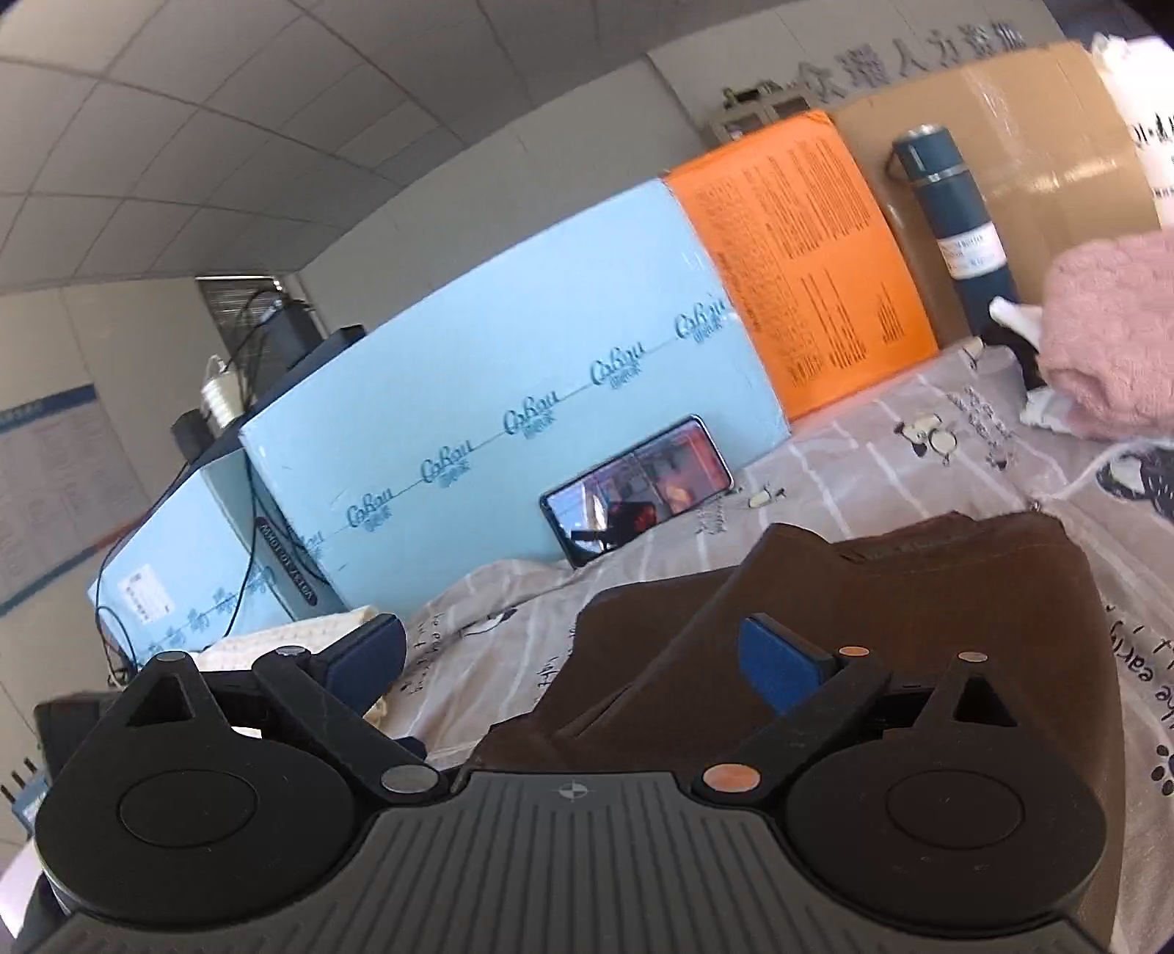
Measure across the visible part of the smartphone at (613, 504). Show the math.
Real size: about 15.9 cm
Edge pixels: (556, 535), (717, 449)
Size in pixels = sqrt((717 - 556)^2 + (535 - 449)^2) = 183 px
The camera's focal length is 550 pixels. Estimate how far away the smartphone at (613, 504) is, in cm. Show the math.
Distance = focal length * real size / size in pixels = 550 * 15.9 / 183 = 47.8 cm
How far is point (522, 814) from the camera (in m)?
0.051
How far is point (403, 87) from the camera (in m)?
2.379
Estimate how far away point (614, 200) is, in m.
0.431
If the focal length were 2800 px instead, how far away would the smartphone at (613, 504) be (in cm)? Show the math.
Distance = focal length * real size / size in pixels = 2800 * 15.9 / 183 = 243.3 cm
